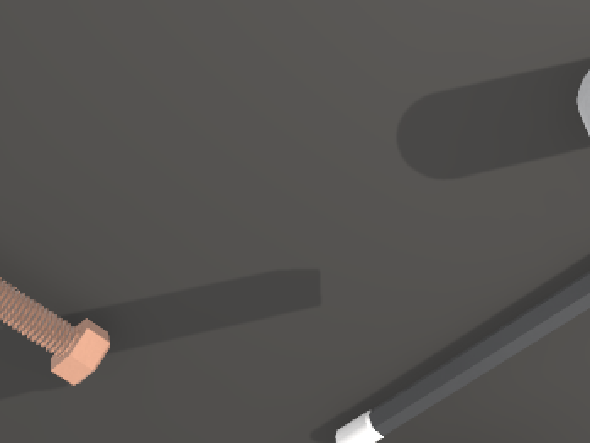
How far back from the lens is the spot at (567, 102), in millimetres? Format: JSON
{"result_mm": 164}
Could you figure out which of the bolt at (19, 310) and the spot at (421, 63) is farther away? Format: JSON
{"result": "bolt at (19, 310)"}
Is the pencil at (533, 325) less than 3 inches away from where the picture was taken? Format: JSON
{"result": false}
